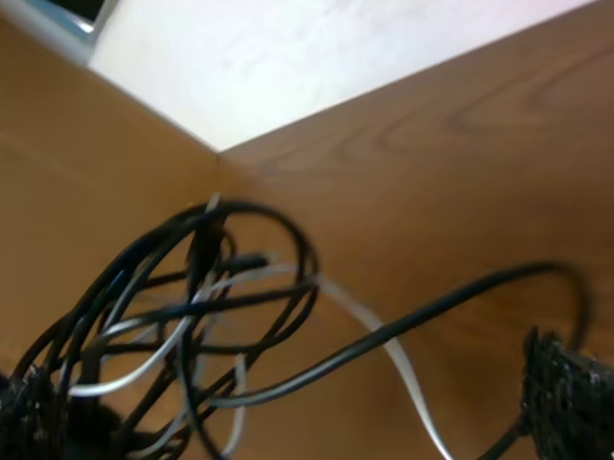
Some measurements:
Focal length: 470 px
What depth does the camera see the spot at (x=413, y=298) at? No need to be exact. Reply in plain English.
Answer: It's roughly 444 mm from the lens.
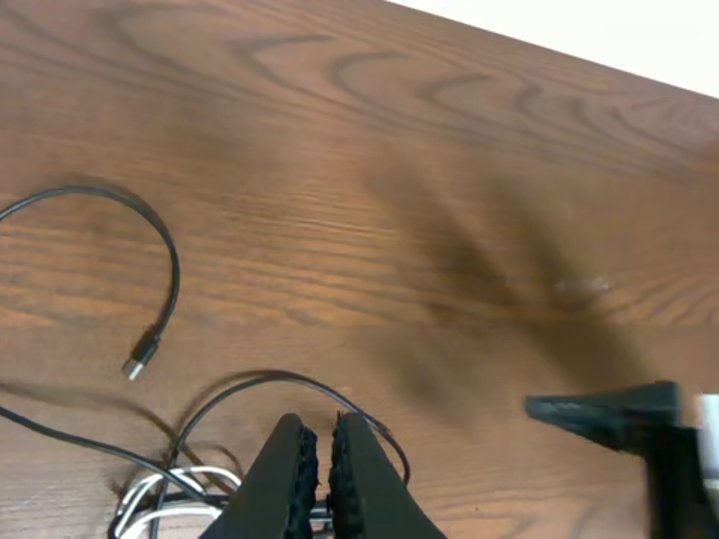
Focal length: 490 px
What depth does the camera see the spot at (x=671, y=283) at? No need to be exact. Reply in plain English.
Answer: It's roughly 638 mm from the lens.
